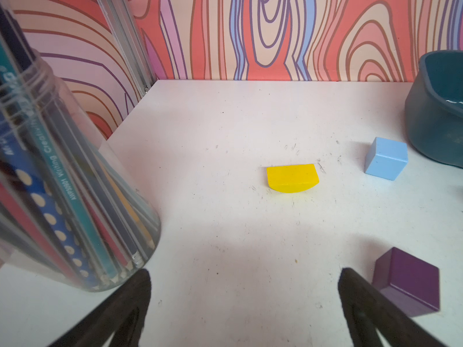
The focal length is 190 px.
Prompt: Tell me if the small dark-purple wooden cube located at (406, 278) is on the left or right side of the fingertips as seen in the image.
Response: right

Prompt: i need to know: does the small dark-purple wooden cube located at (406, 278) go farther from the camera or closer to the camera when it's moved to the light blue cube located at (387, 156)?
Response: farther

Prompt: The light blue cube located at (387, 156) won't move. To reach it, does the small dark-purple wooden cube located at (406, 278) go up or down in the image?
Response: up

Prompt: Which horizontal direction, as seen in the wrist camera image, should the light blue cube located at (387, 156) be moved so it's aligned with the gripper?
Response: left

